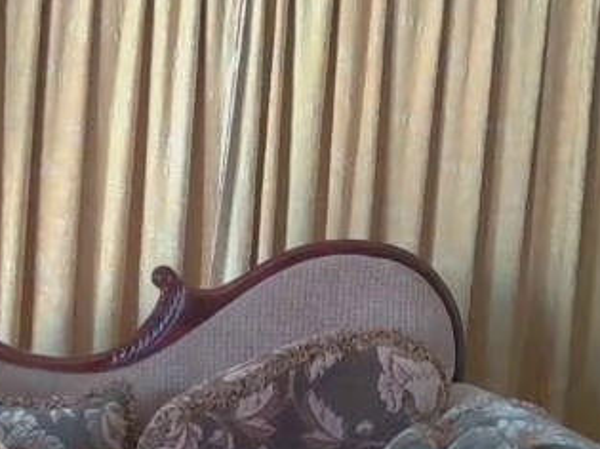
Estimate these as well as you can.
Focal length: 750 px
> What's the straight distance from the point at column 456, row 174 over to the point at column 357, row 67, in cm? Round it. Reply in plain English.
The Euclidean distance from the point at column 456, row 174 to the point at column 357, row 67 measures 49 cm.
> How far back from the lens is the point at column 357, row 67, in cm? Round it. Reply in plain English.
The estimated depth of the point at column 357, row 67 from the camera is 260 cm.
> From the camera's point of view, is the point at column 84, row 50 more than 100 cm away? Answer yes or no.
Yes
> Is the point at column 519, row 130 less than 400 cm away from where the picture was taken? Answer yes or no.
Yes
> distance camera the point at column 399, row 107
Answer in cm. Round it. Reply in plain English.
Measured from the camera, the point at column 399, row 107 is 262 cm away.
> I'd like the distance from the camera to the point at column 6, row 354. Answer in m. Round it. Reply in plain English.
The point at column 6, row 354 appears at a camera distance of 1.86 m.
